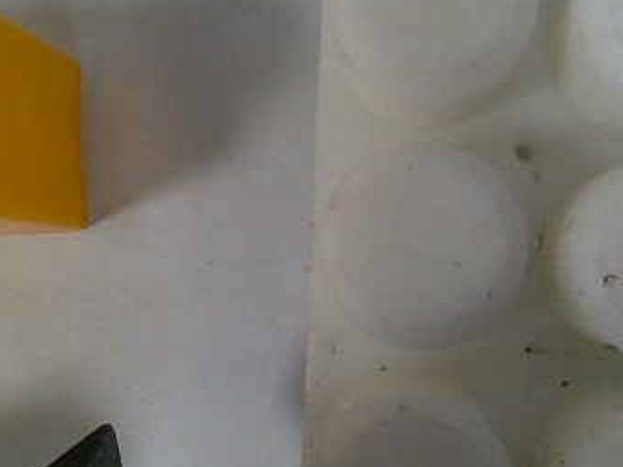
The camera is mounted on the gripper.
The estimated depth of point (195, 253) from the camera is 130 mm.
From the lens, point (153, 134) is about 134 mm away.
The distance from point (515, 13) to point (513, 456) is 58 mm.
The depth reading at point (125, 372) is 132 mm.
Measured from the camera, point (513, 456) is 97 mm away.
